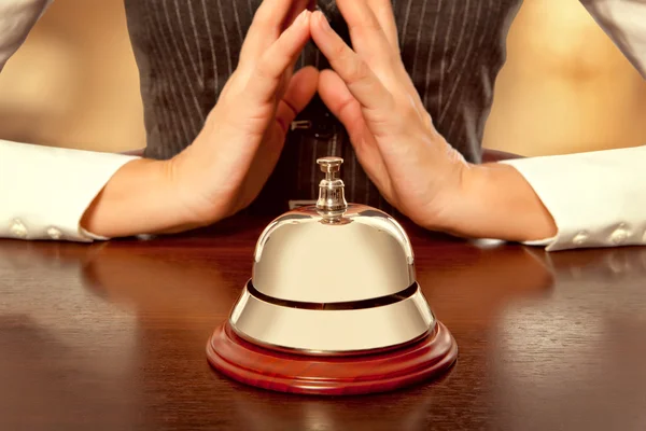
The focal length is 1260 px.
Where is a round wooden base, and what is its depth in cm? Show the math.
Pixel: (332, 367)
Edge pixels: (211, 363), (454, 361)
Size in the image = √((454 − 211)² + (363 − 361)²) = 243 px
Real size ≈ 10.1 cm
Distance from the camera = focal length × real size ÷ size in the image = 1260 × 10.1 ÷ 243 = 52.4 cm
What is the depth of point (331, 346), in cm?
51.8
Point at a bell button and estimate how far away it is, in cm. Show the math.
Pixel: (331, 189)
Edge pixels: (329, 157), (332, 219)
Size in the image = √((332 − 329)² + (219 − 157)²) = 62 px
Real size ≈ 2.6 cm
Distance from the camera = focal length × real size ÷ size in the image = 1260 × 2.6 ÷ 62 = 52.8 cm
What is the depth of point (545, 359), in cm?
55.1
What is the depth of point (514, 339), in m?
0.573
